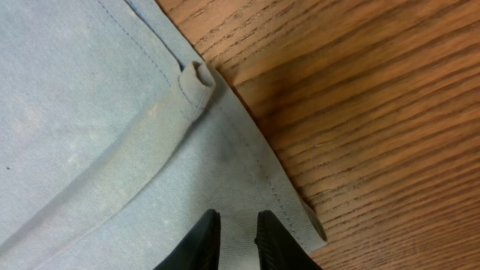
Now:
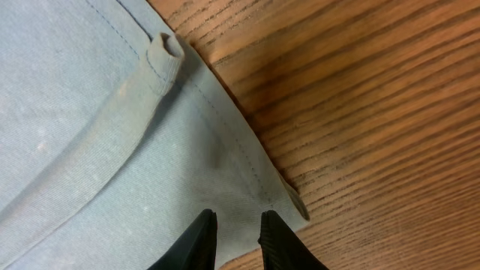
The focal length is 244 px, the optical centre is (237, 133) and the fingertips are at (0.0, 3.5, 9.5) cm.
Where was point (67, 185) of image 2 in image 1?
[95, 198]
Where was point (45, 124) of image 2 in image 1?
[76, 140]
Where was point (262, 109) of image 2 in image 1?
[281, 129]
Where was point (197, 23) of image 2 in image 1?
[222, 48]
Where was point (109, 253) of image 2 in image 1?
[129, 264]
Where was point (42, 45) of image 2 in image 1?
[79, 67]
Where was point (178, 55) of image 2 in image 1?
[210, 85]
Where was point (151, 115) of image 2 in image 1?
[180, 138]
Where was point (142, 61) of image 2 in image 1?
[174, 86]
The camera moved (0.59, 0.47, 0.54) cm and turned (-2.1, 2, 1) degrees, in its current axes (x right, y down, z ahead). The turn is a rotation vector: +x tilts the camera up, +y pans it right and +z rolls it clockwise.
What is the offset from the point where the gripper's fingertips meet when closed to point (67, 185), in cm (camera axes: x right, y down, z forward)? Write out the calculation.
Same point in image 1: (95, 198)
Lens distortion: small
Corrected for the turn = (95, 198) rotated by (2.1, -2, -1) degrees = (86, 192)
Disparity in x = 86 - 67 = 19 px
Pixels from centre = 86 - 237 = -151 px
Depth = (focal length * move right - pixels from centre * move ahead) / disparity = (244 * 0.59 - (-151) * 0.54) / 19 = (143.96 - (-81.54)) / 19 = 225.5 / 19 = 11.9 cm
Right of the camera = (x - centre x) * depth / focal length = (67 - 237) * 11.9 / 244 = -8.3 cm
Down from the camera = (y - centre y) * depth / focal length = (185 - 133) * 11.9 / 244 = 2.5 cm
Offset = (right, down, depth) - fingertips = (-8.3, 2.5, 11.9) - (0.0, 3.5, 9.5) = (-8.3, -1.0, 2.4) cm
Is that point where the fingertips would close? no
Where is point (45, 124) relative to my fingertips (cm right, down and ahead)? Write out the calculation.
Same point in image 1: (76, 140)
Lens distortion: small
Corrected for the turn = (76, 140) rotated by (2.1, -2, -1) degrees = (64, 134)
Disparity in x = 64 - 45 = 19 px
Pixels from centre = 64 - 237 = -173 px
Depth = (focal length * move right - pixels from centre * move ahead) / disparity = (244 * 0.59 - (-173) * 0.54) / 19 = (143.96 - (-93.42)) / 19 = 237.38 / 19 = 12.5 cm
Right of the camera: about -10.0 cm
Down from the camera: about -0.5 cm
Offset = (right, down, depth) - fingertips = (-10.0, -0.5, 12.5) - (0.0, 3.5, 9.5) = (-10.0, -4.0, 3.0) cm
Is that point where the fingertips would close? no
